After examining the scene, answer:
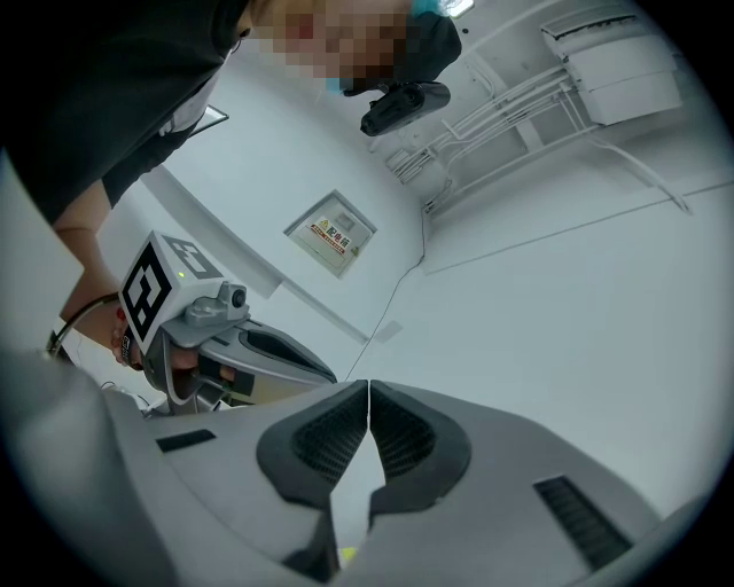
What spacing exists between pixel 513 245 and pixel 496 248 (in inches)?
4.41

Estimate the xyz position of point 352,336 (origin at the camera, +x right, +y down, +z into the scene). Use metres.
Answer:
(-0.104, 0.288, 1.130)

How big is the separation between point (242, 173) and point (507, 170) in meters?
2.081

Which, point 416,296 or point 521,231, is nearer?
point 521,231

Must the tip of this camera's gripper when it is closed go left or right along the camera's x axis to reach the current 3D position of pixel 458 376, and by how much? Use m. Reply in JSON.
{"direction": "right", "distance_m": 0.383}

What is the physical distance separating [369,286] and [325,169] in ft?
3.303

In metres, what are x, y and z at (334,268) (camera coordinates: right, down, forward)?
(-0.226, -0.163, 1.130)

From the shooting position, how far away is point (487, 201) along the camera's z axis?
1.266 m

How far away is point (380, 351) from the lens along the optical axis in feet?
3.791

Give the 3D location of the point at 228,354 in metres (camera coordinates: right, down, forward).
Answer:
(-0.097, 0.043, 0.098)

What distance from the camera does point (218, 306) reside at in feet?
0.394

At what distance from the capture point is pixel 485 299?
77.6cm

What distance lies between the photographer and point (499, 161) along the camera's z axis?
1.176 meters

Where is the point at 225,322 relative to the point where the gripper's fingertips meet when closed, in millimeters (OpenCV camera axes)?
(-118, -27, 19)

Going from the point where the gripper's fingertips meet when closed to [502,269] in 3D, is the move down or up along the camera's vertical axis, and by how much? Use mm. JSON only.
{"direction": "up", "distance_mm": 178}

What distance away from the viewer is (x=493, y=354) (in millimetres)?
579

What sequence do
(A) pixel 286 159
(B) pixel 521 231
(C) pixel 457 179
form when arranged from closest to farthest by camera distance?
(B) pixel 521 231
(A) pixel 286 159
(C) pixel 457 179

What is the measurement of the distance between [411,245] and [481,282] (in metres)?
0.791

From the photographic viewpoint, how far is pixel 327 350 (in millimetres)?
1027

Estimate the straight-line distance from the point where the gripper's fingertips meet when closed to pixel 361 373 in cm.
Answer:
109.1

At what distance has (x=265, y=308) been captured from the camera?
88.6cm

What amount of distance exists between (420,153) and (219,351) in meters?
1.980

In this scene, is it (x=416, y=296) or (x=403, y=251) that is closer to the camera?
(x=416, y=296)

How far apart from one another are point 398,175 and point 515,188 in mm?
1139

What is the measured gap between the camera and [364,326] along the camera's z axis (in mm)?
1131

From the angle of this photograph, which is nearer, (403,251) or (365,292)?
(365,292)

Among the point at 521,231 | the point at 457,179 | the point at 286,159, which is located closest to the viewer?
the point at 521,231
